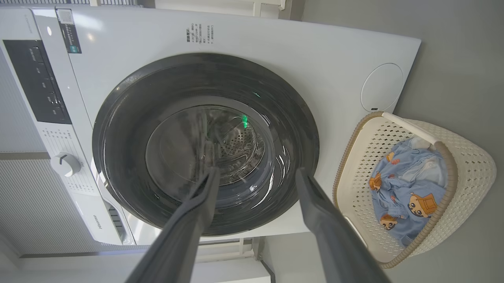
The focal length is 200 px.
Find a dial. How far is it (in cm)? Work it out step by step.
Pixel: (65, 164)
Endpoints: (58, 153), (73, 175)
Size in the image = √((73 - 58)² + (175 - 153)²) = 27 px
True size ≈ 5.4 cm
Depth = focal length × true size / size in the image = 200 × 5.4 / 27 = 40.0 cm
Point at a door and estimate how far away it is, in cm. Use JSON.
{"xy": [117, 129], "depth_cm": 35.6}
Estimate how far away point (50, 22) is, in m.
0.282
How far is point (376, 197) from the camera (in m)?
0.488
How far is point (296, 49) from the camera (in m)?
0.357
